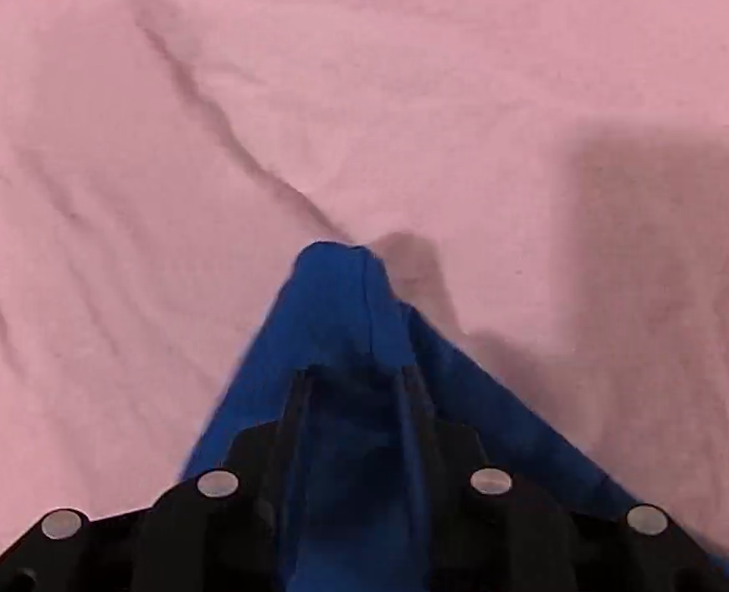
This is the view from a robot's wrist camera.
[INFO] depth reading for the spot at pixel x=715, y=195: 0.146 metres
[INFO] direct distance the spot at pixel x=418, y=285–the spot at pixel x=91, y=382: 0.141 metres
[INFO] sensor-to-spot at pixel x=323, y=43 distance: 0.196 metres
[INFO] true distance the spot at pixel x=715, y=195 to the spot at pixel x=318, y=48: 0.165 metres
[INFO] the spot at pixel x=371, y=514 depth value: 0.145 metres
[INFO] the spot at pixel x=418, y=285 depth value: 0.170 metres
